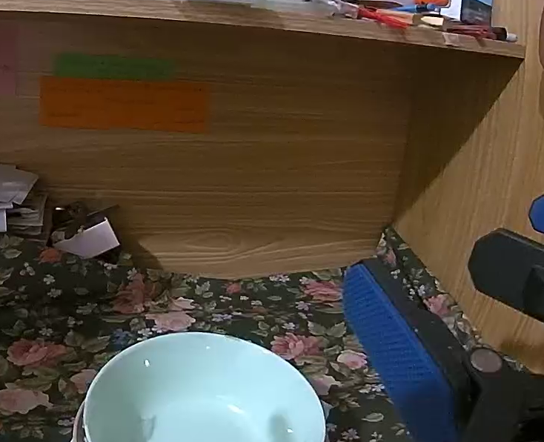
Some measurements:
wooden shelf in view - Yes.
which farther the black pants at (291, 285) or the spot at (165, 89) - Black pants not found.
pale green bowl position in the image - (206, 423)
